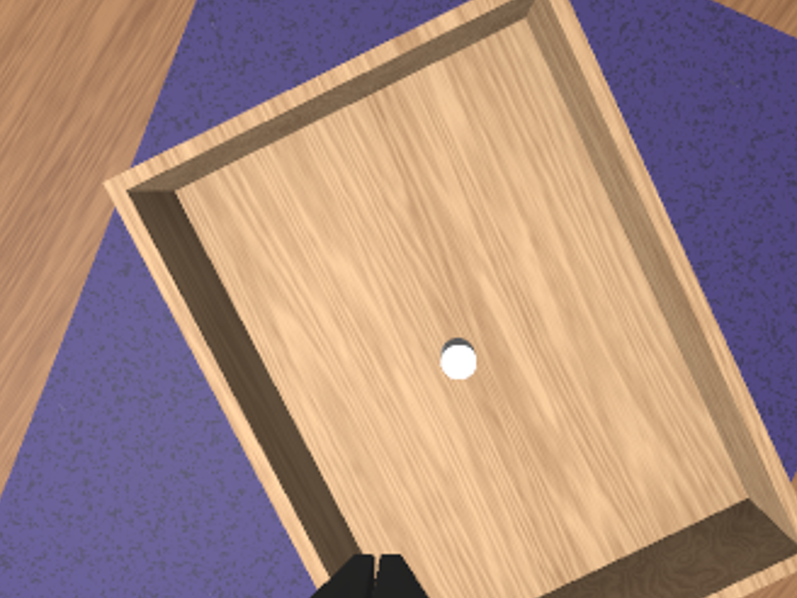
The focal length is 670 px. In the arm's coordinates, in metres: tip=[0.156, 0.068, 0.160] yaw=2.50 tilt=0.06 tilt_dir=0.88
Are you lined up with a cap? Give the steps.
Cap: at (458, 358)
Spot straight below the gripper: (413, 332)
Gap right in the image ≈ 0.021 m
Gap up in the image ≈ -0.009 m
Image right, in the arm's axes = (cos(yaw), sin(yaw)) = (cos(2.50), sin(2.50)) = (-0.801, 0.598)
Image up, in the arm's axes = (-sin(yaw), cos(yaw)) = (-0.598, -0.801)
Move = gap right × image right + gap up × image up = 0.021 × (-0.801, 0.598) + (-0.009) × (-0.598, -0.801) = (-0.011, 0.020) m
Goal = tip + move = (0.156, 0.068) + (-0.011, 0.020) = (0.145, 0.088) m
Length of the move = √((-0.011)² + 0.020²) = 0.023 m
Lined up (within 0.02 m)? 0.023 ≥ 0.02, so no
